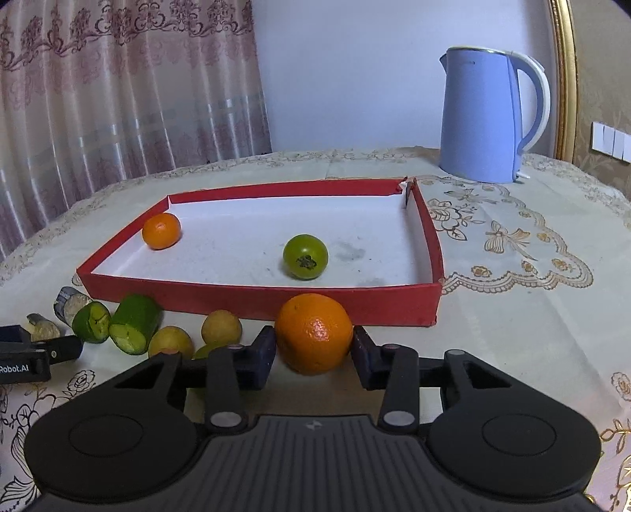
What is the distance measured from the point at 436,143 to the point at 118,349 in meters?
1.108

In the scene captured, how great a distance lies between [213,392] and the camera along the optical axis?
0.066 meters

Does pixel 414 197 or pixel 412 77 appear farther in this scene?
pixel 412 77

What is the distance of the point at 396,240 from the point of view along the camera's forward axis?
266 millimetres

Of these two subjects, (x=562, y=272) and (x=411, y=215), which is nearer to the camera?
(x=562, y=272)

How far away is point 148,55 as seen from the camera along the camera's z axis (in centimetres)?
72.3

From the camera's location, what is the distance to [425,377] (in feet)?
0.291

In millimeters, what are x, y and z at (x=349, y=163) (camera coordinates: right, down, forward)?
(67, -183, 521)

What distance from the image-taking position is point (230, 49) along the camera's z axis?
1.015 m

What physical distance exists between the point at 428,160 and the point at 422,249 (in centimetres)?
36.3

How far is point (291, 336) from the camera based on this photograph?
125mm

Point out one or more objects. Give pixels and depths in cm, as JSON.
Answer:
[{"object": "yellowish round fruits", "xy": [221, 327], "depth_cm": 16.9}, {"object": "small orange", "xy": [161, 230], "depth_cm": 28.9}, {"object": "red tray", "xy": [256, 301], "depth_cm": 18.2}, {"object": "green fruit", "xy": [306, 257], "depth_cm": 21.3}, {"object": "tablecloth", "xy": [513, 315], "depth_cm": 17.1}]

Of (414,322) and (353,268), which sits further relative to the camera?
(353,268)

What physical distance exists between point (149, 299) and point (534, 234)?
1.219 feet

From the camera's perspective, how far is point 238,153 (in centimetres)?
125.0

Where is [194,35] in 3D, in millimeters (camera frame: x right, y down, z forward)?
(-485, -927, 867)

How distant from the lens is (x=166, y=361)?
0.080 metres

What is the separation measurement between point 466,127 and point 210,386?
488 millimetres
